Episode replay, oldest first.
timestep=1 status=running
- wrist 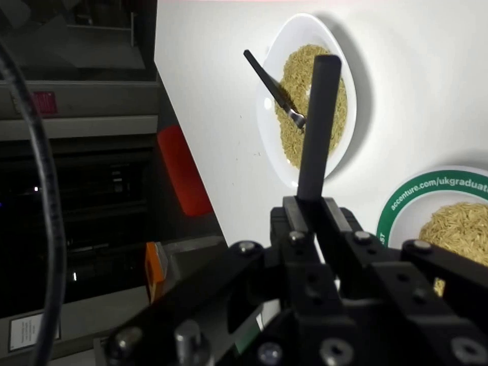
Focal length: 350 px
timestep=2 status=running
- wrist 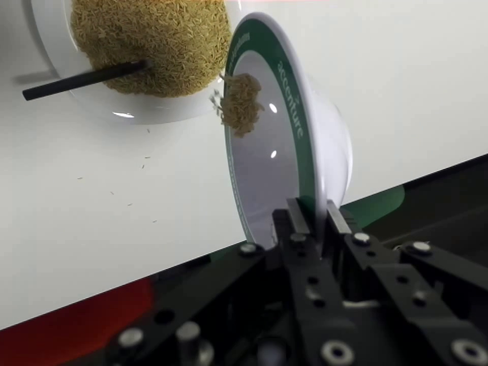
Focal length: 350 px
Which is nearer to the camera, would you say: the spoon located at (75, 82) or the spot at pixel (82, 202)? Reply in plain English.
Depth-wise, of the spoon located at (75, 82) and the spot at pixel (82, 202), the nearer is the spoon located at (75, 82).

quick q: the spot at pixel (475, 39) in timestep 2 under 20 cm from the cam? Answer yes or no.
no

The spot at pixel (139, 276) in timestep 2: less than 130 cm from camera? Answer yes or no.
yes

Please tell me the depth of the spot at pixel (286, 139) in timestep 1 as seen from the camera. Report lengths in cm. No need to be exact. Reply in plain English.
The spot at pixel (286, 139) in timestep 1 is at a depth of 53 cm.

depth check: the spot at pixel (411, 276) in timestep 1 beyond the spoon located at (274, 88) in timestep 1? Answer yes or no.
no

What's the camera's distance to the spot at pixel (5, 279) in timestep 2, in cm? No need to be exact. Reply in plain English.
The camera sees the spot at pixel (5, 279) in timestep 2 at a depth of 65 cm.

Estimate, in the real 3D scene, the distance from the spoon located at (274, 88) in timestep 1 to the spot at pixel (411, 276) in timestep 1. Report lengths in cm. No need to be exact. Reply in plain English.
The segment joining the spoon located at (274, 88) in timestep 1 and the spot at pixel (411, 276) in timestep 1 has a length of 46 cm.

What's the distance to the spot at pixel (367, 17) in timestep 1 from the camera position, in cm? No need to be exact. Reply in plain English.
Measured from the camera, the spot at pixel (367, 17) in timestep 1 is 39 cm away.

